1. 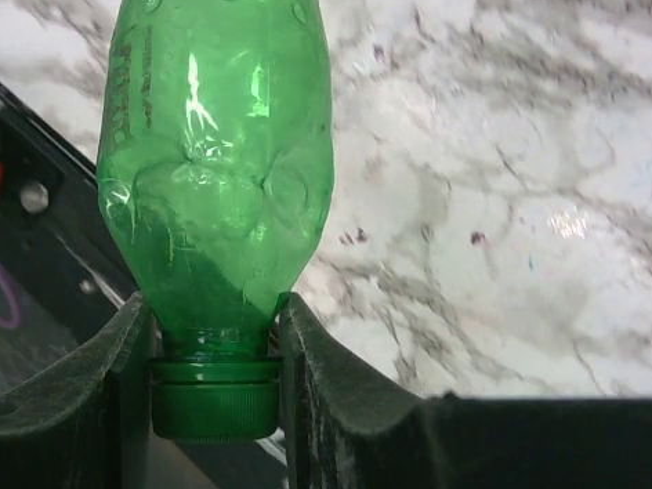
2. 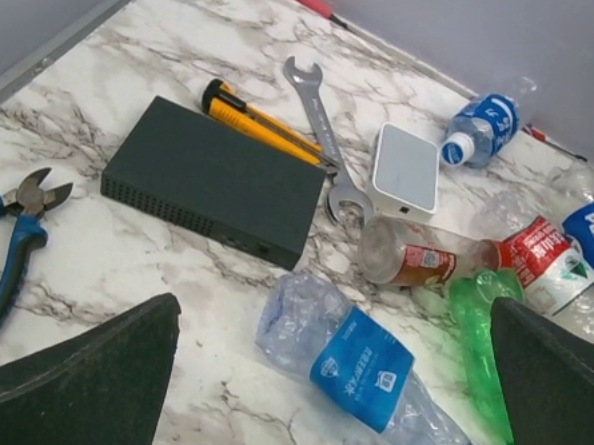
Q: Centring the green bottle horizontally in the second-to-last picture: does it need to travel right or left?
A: Right.
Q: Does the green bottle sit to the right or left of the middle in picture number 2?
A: Right.
